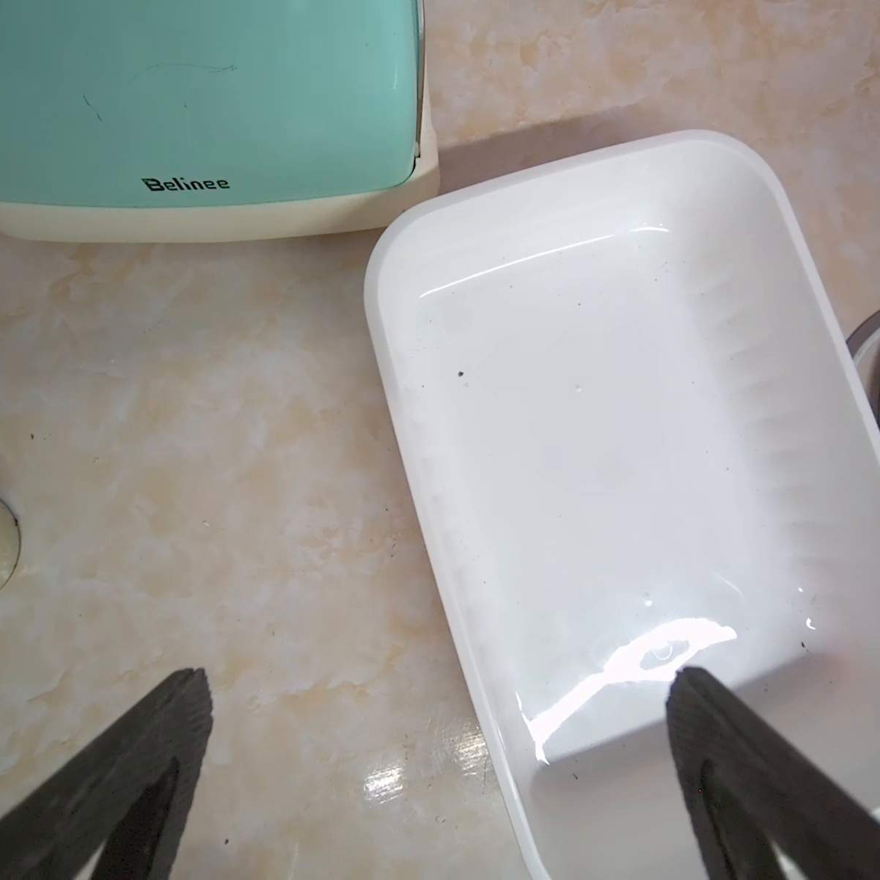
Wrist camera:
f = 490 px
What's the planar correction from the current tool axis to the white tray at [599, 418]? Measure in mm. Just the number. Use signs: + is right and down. [+110, +57]
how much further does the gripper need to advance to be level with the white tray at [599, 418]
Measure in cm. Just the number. 22.8
